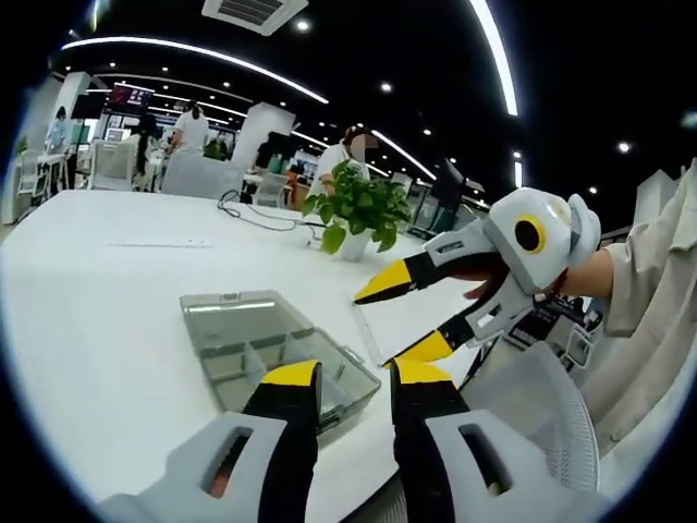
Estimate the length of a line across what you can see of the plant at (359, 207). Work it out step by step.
Real size: about 27.3 cm
Opposite edges: (329, 252), (377, 181)
Size in pixels = sqrt((377 - 329)^2 + (252 - 181)^2) = 86 px
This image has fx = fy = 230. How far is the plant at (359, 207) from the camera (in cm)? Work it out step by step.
Depth = focal length * real size / size in pixels = 230 * 27.3 / 86 = 73.0 cm
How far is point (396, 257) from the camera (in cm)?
106.9
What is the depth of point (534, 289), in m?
0.135
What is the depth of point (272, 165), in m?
3.426
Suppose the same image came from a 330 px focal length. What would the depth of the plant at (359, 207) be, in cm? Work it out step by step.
Depth = focal length * real size / size in pixels = 330 * 27.3 / 86 = 104.8 cm
